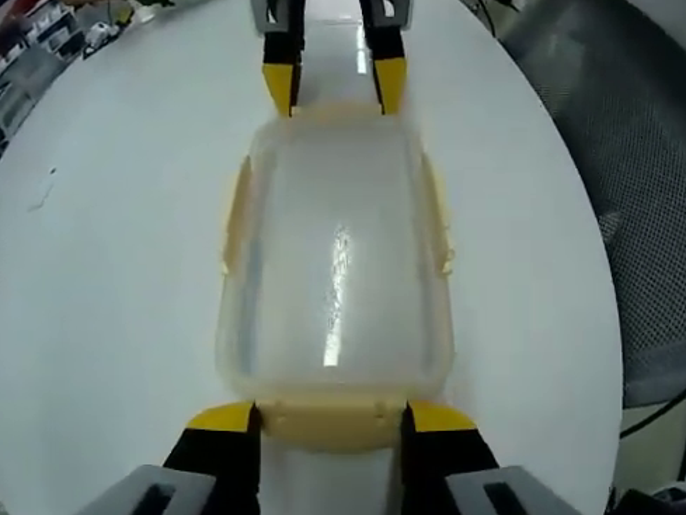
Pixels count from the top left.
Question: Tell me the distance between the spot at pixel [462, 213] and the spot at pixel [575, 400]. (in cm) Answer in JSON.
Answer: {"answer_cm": 13.8}

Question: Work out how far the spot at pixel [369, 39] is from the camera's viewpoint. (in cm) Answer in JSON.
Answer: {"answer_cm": 14.8}

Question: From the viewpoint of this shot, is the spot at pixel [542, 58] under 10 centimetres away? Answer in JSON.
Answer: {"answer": false}

